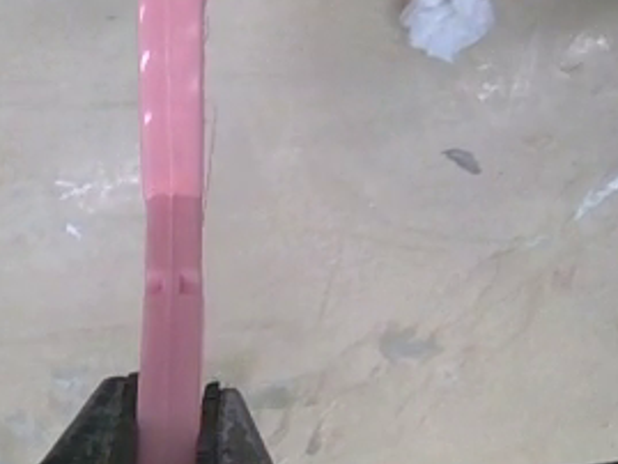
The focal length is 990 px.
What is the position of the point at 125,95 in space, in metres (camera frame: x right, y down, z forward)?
(-0.067, -0.049, 0.350)

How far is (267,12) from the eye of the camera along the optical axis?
33.6 centimetres

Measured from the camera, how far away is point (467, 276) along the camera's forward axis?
376 millimetres

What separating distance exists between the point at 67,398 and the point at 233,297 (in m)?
0.087

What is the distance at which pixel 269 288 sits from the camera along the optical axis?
381 mm

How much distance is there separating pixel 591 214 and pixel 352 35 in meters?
0.108

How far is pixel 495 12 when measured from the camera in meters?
0.334

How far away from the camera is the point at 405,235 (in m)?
0.369

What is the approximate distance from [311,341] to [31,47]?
0.154 m

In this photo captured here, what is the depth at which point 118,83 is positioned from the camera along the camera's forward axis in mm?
349

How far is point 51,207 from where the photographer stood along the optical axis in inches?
14.56

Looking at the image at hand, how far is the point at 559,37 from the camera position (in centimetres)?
33.7

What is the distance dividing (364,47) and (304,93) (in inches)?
1.03

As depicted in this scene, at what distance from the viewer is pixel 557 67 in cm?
34.1

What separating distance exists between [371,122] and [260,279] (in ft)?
0.244

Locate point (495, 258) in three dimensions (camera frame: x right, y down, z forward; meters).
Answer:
(0.068, 0.010, 0.372)

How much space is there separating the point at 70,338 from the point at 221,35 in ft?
0.459

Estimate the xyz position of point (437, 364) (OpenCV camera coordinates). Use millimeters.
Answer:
(49, 52, 392)
